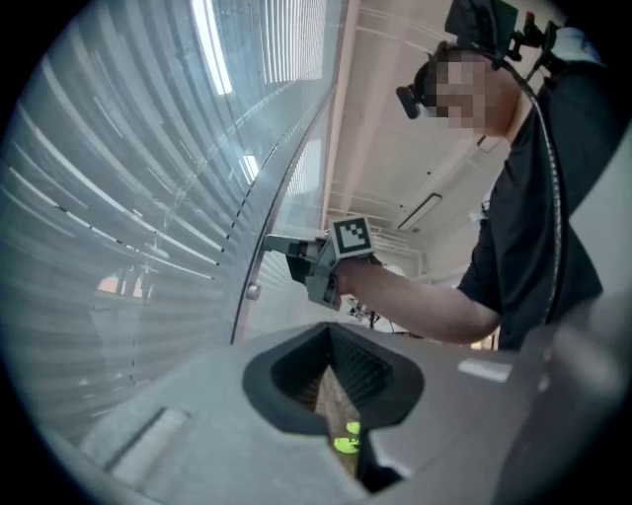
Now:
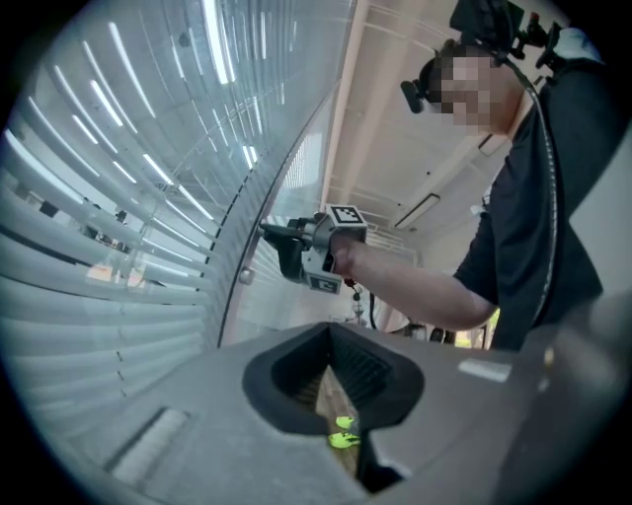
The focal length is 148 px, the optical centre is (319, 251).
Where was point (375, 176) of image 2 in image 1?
[376, 178]
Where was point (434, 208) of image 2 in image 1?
[436, 208]
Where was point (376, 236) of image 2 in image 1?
[380, 238]
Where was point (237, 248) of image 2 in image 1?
[243, 262]
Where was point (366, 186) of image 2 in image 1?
[367, 190]
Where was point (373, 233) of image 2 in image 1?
[377, 235]
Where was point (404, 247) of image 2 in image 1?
[408, 248]
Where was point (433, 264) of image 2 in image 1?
[438, 265]
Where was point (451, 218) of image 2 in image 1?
[454, 217]
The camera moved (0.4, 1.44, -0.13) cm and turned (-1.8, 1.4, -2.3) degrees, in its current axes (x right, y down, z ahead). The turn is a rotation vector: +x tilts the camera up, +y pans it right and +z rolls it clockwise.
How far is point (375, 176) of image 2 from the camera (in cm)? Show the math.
Match in image 1: (376, 178)
Lens distortion: too large to triangulate
Depth ≈ 283.9 cm
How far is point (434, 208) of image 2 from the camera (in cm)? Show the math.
Match in image 1: (436, 208)
Lens distortion: too large to triangulate
Depth ≈ 290.7 cm
